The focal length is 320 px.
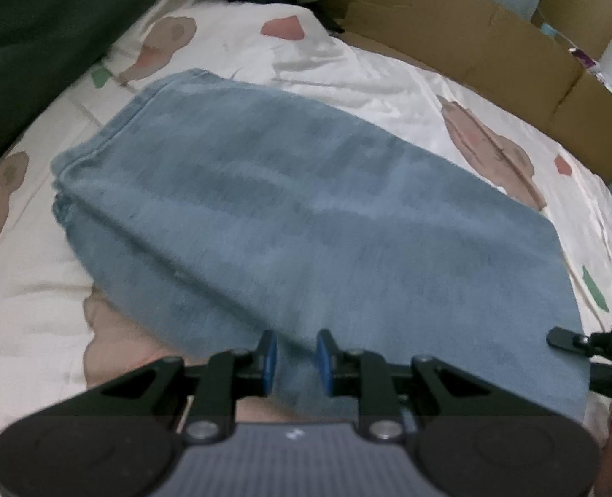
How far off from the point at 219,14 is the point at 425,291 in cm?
45.0

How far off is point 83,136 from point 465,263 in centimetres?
39.2

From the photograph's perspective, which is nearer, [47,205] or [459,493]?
[459,493]

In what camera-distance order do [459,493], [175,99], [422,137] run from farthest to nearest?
[422,137], [175,99], [459,493]

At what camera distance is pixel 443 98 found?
421 mm

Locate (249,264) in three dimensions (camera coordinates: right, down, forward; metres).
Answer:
(-0.034, 0.009, 0.187)

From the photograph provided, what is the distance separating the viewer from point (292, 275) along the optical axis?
194mm

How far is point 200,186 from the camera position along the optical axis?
0.670ft

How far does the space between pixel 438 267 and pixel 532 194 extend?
24.9 centimetres

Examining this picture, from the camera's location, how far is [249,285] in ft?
0.578

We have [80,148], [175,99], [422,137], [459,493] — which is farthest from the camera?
[422,137]

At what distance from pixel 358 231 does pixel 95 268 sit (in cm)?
18.3

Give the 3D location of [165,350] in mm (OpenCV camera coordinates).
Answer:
(-89, 64, 175)

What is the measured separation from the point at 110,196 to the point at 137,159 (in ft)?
0.141

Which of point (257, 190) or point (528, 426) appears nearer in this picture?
point (528, 426)

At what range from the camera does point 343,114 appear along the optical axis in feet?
0.913

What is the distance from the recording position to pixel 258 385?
0.294 feet

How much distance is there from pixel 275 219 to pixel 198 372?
0.141m

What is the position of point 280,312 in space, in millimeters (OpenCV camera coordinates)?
(-15, 37, 176)

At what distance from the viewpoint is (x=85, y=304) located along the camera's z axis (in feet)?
0.589

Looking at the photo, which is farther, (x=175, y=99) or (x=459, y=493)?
(x=175, y=99)

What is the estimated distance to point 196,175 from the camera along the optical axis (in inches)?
8.08

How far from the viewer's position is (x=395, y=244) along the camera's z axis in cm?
23.1
